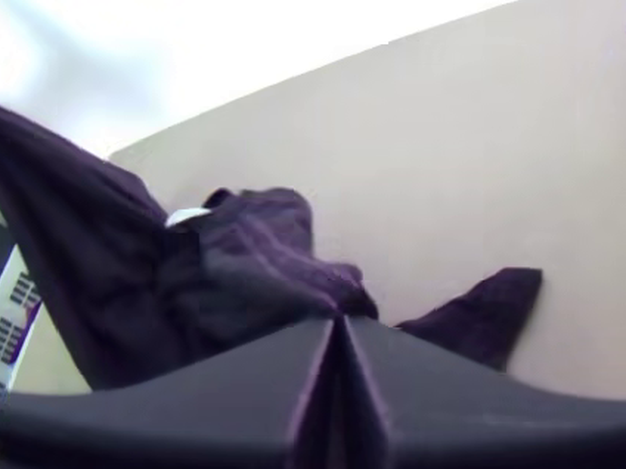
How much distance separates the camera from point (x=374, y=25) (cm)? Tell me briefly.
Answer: The depth is 56cm.
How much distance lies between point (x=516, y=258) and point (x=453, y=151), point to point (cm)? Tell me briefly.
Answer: 11cm or so.
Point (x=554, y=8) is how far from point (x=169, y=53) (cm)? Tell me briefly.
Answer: My estimate is 53cm.
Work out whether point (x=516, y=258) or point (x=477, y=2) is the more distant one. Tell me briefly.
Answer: Point (x=477, y=2) is more distant.
